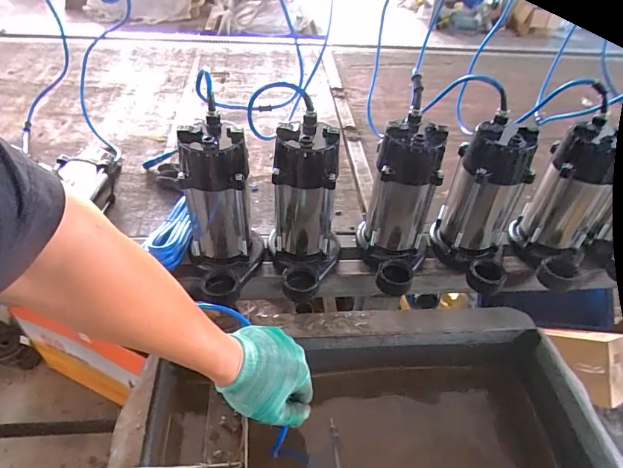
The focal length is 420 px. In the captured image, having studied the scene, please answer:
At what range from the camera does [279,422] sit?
46.0 centimetres

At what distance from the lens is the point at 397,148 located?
22.36 inches

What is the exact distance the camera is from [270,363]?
47.3 cm

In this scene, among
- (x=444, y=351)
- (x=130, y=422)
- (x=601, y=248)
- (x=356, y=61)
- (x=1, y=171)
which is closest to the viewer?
(x=1, y=171)

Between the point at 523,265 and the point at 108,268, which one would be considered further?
the point at 523,265

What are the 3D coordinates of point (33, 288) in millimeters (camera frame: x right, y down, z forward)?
(-190, 37, 289)

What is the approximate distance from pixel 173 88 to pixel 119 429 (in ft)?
3.025

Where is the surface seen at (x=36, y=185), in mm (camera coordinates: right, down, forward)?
(-168, -30, 257)

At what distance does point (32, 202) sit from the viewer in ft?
0.837

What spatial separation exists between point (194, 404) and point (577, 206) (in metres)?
0.674

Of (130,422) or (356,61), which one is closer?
(130,422)

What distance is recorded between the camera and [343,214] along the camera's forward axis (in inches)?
31.42

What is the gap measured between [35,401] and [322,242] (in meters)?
1.075

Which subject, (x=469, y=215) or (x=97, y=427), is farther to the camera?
(x=97, y=427)

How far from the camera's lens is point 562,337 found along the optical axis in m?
1.184

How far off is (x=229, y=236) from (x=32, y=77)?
898 mm

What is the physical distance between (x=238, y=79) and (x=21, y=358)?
1.119 meters

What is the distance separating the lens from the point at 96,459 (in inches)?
45.19

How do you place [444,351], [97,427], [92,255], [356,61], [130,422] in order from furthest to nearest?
[356,61], [97,427], [444,351], [130,422], [92,255]

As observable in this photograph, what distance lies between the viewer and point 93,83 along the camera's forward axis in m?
1.190

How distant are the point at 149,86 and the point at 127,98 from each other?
0.072m

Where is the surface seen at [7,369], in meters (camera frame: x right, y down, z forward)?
(-0.935, 0.416, 1.294)

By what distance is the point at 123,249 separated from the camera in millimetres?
311
